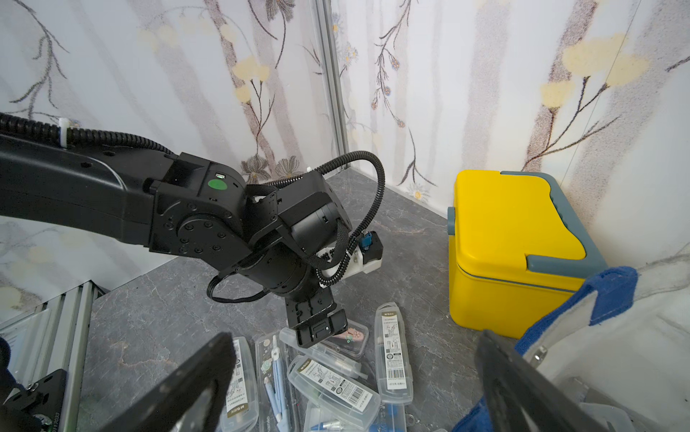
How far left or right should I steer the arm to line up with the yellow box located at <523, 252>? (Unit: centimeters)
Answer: My estimate is 21.5 cm right.
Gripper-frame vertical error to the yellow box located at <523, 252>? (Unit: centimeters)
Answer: In the tool frame, the vertical correction needed to align with the yellow box located at <523, 252> is 9.3 cm down.
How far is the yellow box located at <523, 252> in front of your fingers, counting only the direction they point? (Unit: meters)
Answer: The yellow box located at <523, 252> is 0.188 m ahead.
